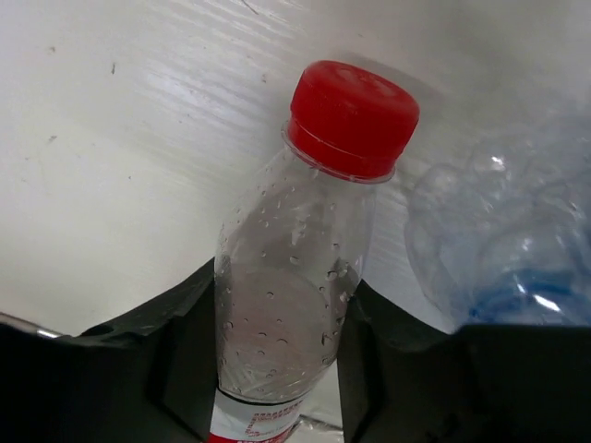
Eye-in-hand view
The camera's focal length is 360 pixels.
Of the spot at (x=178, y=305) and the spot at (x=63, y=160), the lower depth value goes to the spot at (x=178, y=305).
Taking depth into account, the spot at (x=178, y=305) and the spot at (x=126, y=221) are 10.7 centimeters apart.
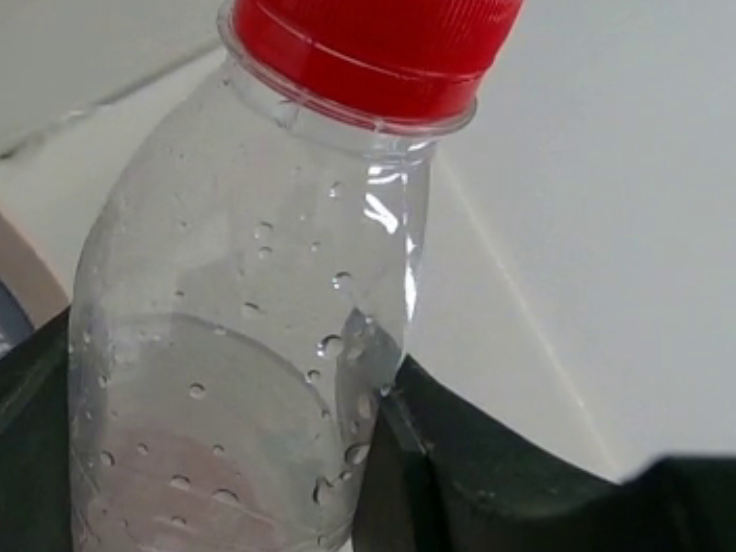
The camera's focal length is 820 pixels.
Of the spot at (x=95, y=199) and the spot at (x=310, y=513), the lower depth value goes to the spot at (x=310, y=513).
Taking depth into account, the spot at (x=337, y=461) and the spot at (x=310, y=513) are 0.9 centimeters apart.
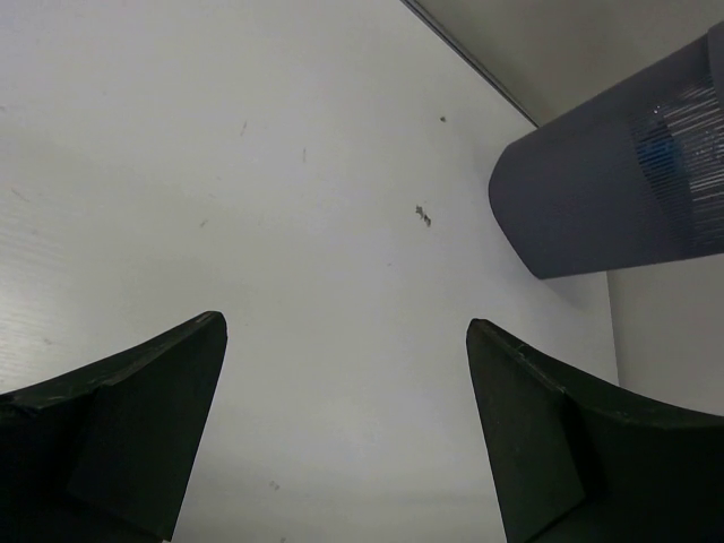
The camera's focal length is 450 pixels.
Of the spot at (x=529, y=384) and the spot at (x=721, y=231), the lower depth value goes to the spot at (x=529, y=384).
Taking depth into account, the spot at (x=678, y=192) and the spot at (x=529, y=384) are 51.7 centimeters apart.
